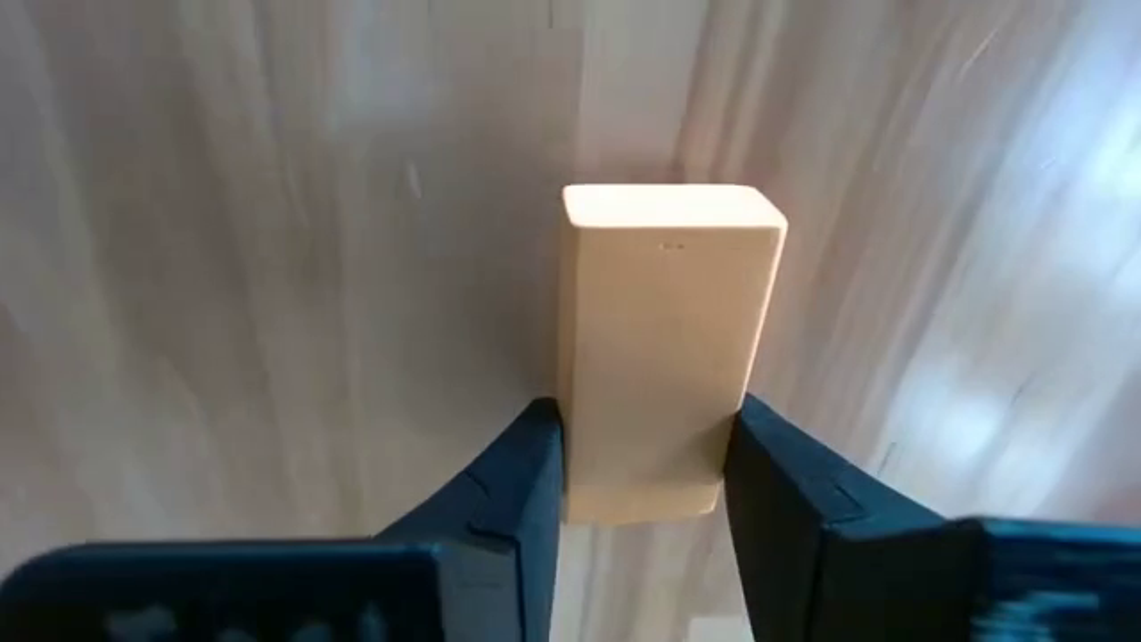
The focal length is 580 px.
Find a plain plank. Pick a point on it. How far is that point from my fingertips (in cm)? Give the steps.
Where the fingertips would meet: pixel (638, 421), depth ≈ 10.9 cm
Plain plank: pixel (669, 339), depth ≈ 8.6 cm
Forward = object depth − fingertip depth = 8.6 − 10.9 = -2.3 cm
Right of the fingertips ≈ 0.2 cm
Down from the fingertips ≈ -1.6 cm
Distance = √(forward² + right² + down²) = √((-2.3)² + 0.2² + (-1.6)²) = 2.8 cm
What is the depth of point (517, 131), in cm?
8.9
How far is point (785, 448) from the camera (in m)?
0.082
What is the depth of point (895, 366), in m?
0.125
